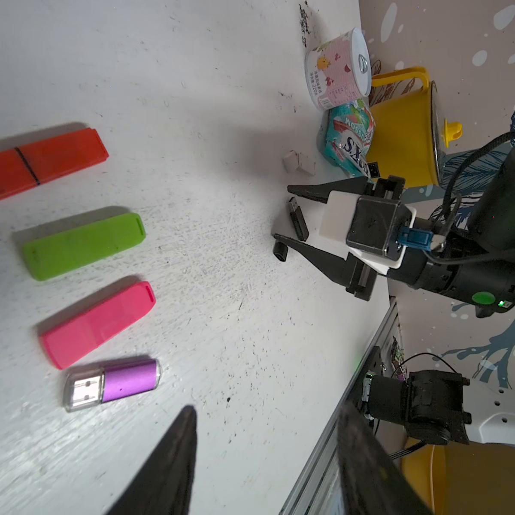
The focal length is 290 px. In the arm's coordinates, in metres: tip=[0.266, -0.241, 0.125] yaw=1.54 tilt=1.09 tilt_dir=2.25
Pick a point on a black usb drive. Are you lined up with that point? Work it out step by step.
Black usb drive: pixel (297, 220)
Going straight down, the gripper lands at: (106, 371)
Offset right in the picture: about 0.200 m
Offset up in the picture: about 0.117 m
Picture right, in the arm's axes = (cos(yaw), sin(yaw)) = (cos(1.54), sin(1.54)) = (0.031, 1.000)
Picture up, in the arm's axes = (-sin(yaw), cos(yaw)) = (-1.000, 0.031)
Move = offset right * picture right + offset up * picture up = 0.200 * (0.031, 1.000) + 0.117 * (-1.000, 0.031) = (-0.111, 0.204) m
Target = tip + move = (0.266, -0.241) + (-0.111, 0.204) = (0.155, -0.037) m
Distance to move = sqrt((-0.111)^2 + 0.204^2) = 0.232 m
Lined up (within 0.02 m)? 0.232 >= 0.02, so no
